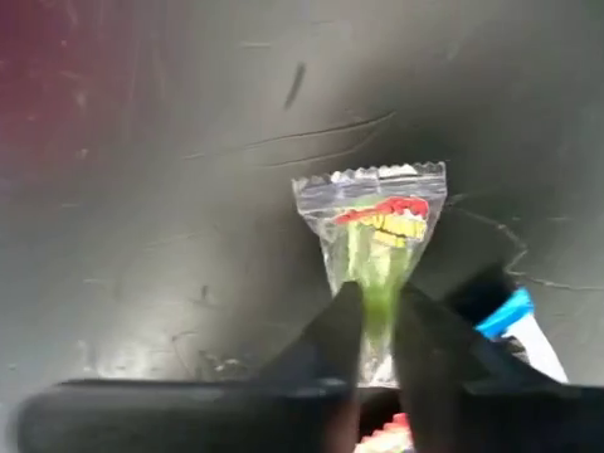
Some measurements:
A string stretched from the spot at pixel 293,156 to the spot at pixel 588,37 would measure 3.2 in.
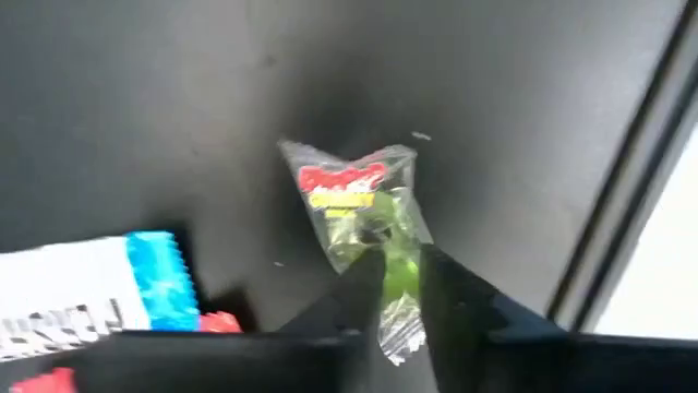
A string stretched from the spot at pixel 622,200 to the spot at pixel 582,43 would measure 2.1 in.
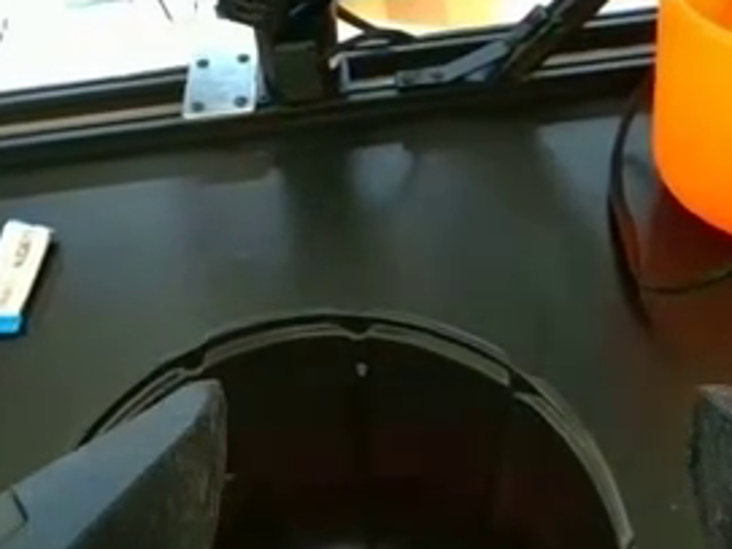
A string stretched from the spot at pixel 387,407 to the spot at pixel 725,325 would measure 8.8 in.
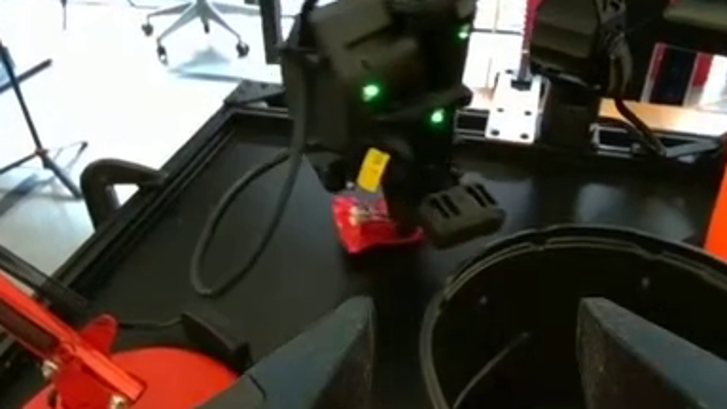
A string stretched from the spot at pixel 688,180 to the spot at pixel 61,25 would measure 137.3 in.
